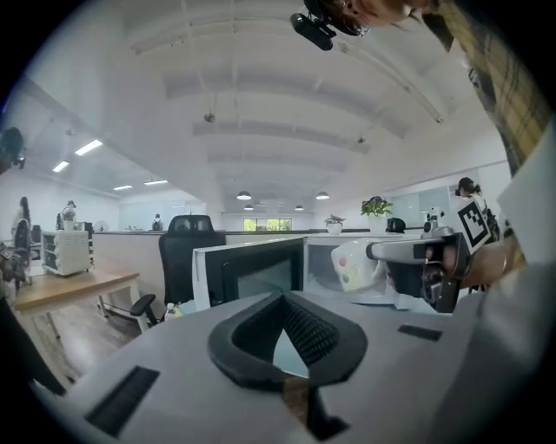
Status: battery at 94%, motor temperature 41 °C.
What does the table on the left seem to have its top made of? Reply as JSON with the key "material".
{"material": "wood"}
Compute the depth of the spot at column 329, row 132 in camera coordinates. Answer in meters. Answer in a sentence.
The spot at column 329, row 132 has a depth from the camera of 3.12 metres.
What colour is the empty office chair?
Black
Which is nearer to the camera, would you say: the spot @ column 356, row 265 or the door @ column 253, row 276? Answer in a sentence.
In this photo, of the spot @ column 356, row 265 and the door @ column 253, row 276, the one closer to the camera is the spot @ column 356, row 265.
Checking: how far is the spot at column 328, row 118 from my camera right now (meters)? Answer in a sentence.
Measured from the camera, the spot at column 328, row 118 is 2.58 metres away.
I want to know how far the spot at column 354, row 164 is from the camera. Answer in meters. Answer in a sentence.
Looking through the camera, the spot at column 354, row 164 is about 4.33 metres away.
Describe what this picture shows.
A wide fisheye view of a bright, white open workspace shows an open microwave-like appliance, an office chair, a table, plants and several people, with a gripper in the foreground.
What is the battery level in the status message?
The battery level is 94%.
